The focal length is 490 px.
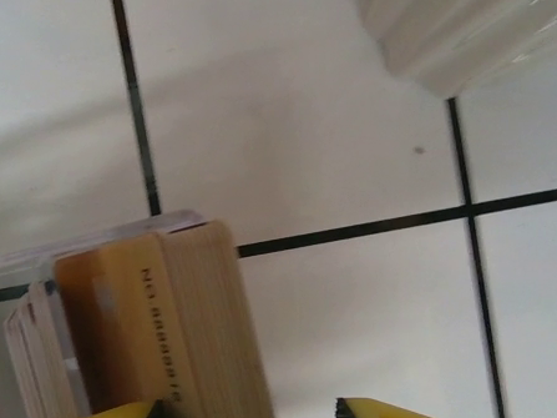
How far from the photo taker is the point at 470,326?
16.4cm

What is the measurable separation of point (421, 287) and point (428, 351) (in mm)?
21

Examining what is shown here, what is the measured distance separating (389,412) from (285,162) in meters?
0.093

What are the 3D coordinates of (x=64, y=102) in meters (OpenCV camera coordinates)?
(-0.068, -0.033, 0.153)

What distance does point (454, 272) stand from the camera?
16.4 centimetres

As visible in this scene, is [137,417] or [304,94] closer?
[137,417]

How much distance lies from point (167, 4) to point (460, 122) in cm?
10.1

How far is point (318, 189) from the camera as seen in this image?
0.526 ft

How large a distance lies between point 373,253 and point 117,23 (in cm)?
10.9

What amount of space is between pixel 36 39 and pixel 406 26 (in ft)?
0.366

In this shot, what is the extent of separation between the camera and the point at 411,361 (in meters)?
0.162

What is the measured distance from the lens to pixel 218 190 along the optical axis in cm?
15.7

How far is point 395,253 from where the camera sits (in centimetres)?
16.2

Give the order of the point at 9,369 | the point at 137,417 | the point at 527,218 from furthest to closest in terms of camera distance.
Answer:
the point at 527,218, the point at 9,369, the point at 137,417

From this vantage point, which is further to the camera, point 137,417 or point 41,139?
point 41,139

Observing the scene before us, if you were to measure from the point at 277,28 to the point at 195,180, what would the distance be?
55 mm

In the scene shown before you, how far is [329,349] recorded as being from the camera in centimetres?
15.9

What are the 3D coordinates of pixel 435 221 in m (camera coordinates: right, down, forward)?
(0.051, 0.004, 0.164)

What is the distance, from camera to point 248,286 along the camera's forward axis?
0.157 meters

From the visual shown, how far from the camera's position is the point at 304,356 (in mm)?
158

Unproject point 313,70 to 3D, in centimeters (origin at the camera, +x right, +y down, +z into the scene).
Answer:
(1.1, -4.4, 16.1)

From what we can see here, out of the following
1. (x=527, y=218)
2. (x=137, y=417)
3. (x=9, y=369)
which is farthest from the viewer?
(x=527, y=218)
